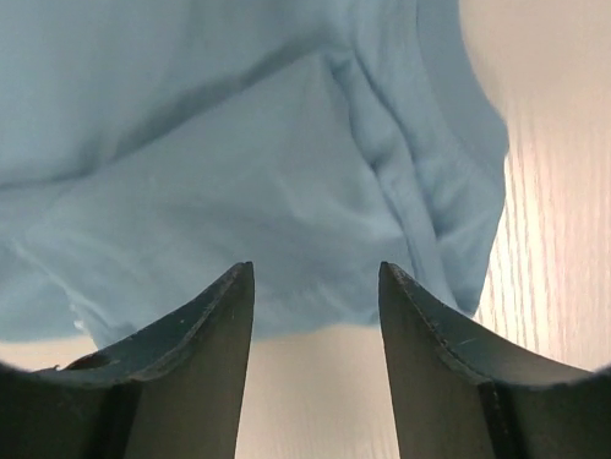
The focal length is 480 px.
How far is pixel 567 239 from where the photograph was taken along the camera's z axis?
224 mm

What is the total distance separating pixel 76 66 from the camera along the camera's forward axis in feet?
0.779

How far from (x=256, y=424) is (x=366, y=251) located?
0.120 m

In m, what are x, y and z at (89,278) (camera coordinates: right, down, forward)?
(-0.117, 0.027, 0.264)

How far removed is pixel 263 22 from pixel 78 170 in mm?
121

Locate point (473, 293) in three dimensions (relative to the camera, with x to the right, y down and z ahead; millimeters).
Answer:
(82, 31, 231)

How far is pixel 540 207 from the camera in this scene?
8.77 inches

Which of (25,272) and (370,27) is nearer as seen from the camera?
(370,27)

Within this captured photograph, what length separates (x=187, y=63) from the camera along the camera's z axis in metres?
0.229

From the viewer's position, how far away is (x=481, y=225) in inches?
8.57

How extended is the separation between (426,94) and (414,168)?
0.110 feet

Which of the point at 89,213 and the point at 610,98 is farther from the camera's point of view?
the point at 89,213

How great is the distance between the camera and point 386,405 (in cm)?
25.7

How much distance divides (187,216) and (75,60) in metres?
0.094

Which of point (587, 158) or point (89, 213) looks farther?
point (89, 213)

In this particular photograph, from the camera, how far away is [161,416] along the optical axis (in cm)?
6.4

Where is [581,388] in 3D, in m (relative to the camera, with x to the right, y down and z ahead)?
(0.023, 0.013, 0.039)

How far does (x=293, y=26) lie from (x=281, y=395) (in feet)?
0.627

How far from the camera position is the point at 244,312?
0.128 meters

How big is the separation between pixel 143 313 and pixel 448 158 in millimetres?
179

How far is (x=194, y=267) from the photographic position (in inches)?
9.98
